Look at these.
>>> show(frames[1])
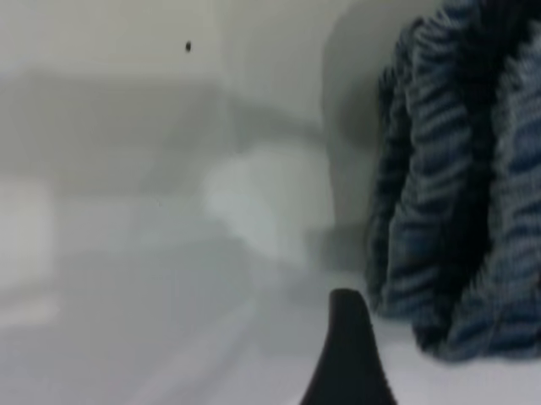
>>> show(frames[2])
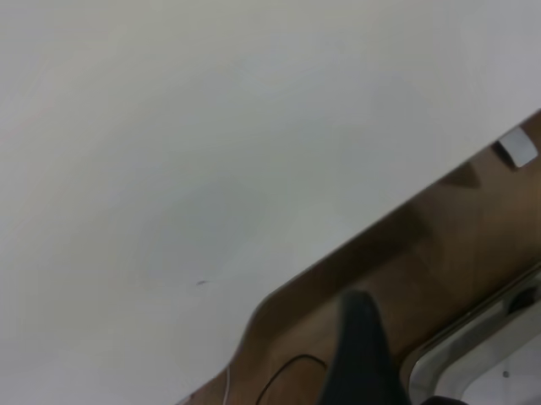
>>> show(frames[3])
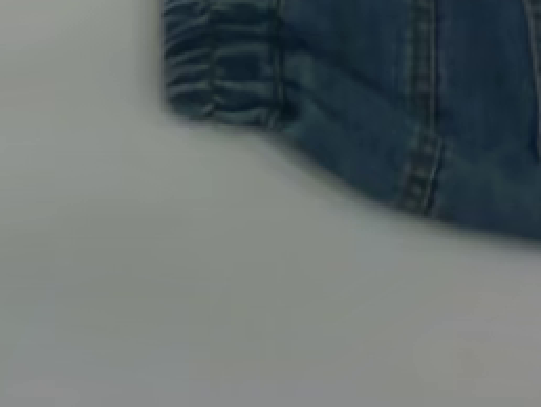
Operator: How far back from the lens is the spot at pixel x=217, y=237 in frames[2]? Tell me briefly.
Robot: The camera is 362 mm from the spot at pixel x=217, y=237 in frames[2].
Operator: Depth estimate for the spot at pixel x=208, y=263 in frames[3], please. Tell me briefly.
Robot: Maybe 424 mm.
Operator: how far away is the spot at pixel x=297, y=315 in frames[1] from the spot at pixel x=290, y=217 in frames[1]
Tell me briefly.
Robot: 31 mm or so.
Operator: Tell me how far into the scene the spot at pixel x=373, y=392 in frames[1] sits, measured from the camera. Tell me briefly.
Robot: Depth: 84 mm.
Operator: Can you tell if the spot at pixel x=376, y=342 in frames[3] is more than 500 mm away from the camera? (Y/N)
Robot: N
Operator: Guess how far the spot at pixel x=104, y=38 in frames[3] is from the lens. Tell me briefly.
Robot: Close to 459 mm.
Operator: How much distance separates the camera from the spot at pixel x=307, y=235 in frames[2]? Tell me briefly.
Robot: Maybe 359 mm.
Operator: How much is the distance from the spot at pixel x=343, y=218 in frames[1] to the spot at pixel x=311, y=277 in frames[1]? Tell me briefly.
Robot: Around 21 mm, point to point.
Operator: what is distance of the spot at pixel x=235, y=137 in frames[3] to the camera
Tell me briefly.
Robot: I'd say 447 mm.
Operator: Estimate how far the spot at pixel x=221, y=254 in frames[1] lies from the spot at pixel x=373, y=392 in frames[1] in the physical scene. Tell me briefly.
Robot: Best guess: 83 mm.
